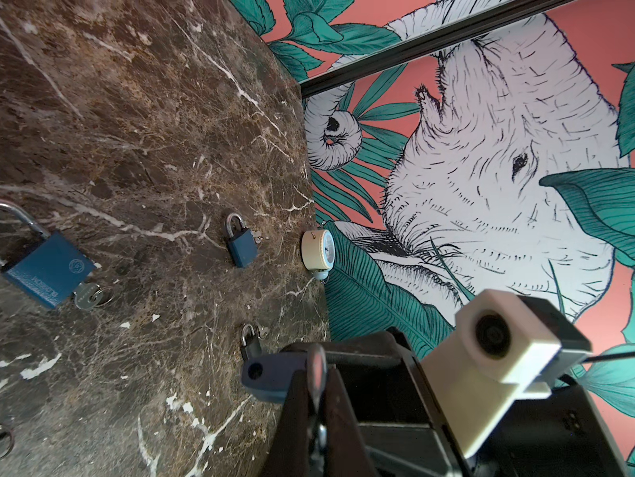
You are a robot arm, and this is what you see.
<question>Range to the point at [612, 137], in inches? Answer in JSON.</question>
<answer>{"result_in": 21.2}</answer>
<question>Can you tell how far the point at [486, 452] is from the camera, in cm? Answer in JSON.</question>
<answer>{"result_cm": 18.6}</answer>
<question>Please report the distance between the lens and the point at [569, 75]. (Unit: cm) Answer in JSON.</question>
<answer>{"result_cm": 56.3}</answer>
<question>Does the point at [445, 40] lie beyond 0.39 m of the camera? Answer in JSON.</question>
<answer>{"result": true}</answer>
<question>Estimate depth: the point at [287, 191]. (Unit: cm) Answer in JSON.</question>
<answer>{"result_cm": 56.6}</answer>
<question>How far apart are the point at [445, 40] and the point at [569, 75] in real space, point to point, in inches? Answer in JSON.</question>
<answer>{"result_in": 10.6}</answer>
